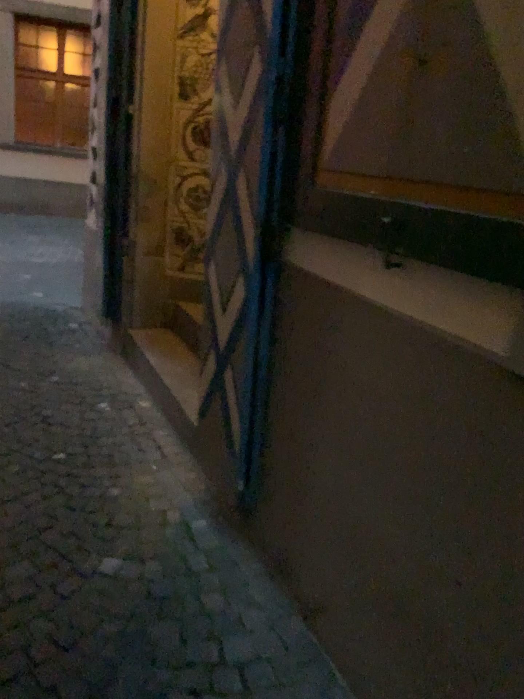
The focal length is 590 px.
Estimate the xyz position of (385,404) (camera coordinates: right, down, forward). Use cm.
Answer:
(28, 14, 131)

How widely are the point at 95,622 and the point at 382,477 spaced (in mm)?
934

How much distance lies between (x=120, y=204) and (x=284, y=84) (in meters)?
2.12

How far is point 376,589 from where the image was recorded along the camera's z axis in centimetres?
136

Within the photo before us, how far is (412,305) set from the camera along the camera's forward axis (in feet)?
4.01

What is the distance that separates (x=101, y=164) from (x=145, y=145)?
0.29 metres

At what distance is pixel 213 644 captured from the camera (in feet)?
5.23

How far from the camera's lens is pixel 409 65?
1.14 m

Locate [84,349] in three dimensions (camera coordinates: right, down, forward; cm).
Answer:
(-113, 5, 377)

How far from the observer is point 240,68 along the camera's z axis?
65.1 inches

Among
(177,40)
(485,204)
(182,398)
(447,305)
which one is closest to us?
(485,204)

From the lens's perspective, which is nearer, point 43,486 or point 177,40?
point 43,486

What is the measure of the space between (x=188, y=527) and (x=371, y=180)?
4.52 feet

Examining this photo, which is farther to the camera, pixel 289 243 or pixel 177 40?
pixel 177 40

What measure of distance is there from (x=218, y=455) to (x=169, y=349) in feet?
4.01

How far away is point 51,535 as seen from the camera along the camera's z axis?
200 cm

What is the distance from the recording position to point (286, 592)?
1772 mm

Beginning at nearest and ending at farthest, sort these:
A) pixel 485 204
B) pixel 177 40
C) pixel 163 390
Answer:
pixel 485 204, pixel 163 390, pixel 177 40

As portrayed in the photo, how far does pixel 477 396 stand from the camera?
106cm

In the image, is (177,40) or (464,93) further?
(177,40)

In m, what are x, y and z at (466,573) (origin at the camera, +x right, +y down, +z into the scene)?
(0.39, 0.43, 1.10)

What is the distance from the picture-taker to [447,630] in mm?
1154

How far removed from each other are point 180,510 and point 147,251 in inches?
70.4
